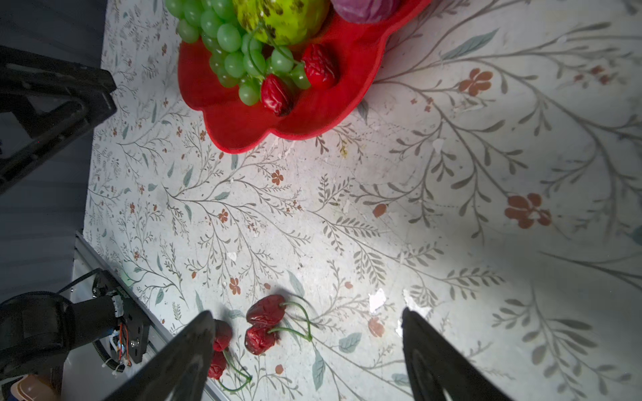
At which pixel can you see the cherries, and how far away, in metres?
(266, 313), 0.188 metres

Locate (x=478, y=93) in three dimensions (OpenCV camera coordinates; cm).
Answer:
(10.2, -5.8, 13.6)

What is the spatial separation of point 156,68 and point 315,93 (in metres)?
0.318

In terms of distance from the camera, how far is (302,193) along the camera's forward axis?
202 mm

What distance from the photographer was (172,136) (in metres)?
0.324

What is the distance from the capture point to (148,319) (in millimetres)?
348

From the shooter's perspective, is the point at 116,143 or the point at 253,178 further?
the point at 116,143

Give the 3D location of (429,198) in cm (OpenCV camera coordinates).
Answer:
(7.8, 0.2, 14.8)

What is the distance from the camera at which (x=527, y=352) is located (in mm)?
121

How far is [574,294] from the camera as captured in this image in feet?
0.368

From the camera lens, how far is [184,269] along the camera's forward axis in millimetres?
299

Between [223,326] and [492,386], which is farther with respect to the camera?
[223,326]

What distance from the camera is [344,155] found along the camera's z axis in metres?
0.182

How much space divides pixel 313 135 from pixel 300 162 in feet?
0.228

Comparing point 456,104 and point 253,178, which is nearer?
point 456,104

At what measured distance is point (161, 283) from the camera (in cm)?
33.0

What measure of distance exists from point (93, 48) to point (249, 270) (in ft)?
2.141

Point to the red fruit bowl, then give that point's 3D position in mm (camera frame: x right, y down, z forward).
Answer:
(243, 124), at (-60, -59, 200)

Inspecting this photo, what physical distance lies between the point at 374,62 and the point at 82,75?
0.234 m
